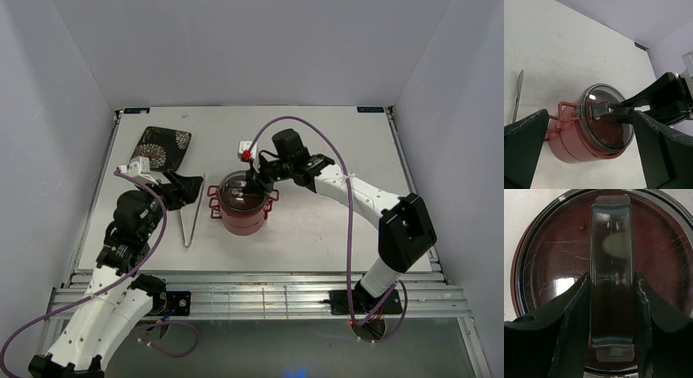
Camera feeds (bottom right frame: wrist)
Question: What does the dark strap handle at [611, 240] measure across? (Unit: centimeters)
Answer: 2.3 cm.

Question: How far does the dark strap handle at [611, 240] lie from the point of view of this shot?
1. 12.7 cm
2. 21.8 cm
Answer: 1.

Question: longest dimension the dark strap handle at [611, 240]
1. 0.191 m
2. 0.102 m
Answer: 2.

